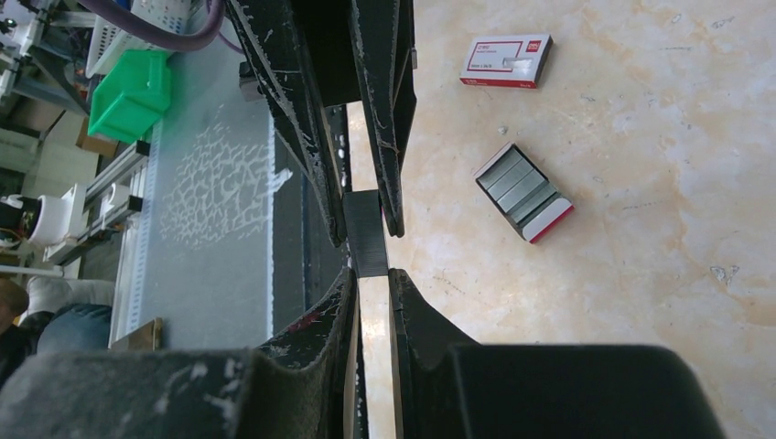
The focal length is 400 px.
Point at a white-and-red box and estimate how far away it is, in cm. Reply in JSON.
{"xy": [508, 57], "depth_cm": 31.6}
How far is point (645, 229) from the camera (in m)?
0.243
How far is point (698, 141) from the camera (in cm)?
23.5
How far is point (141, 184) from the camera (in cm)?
77.4
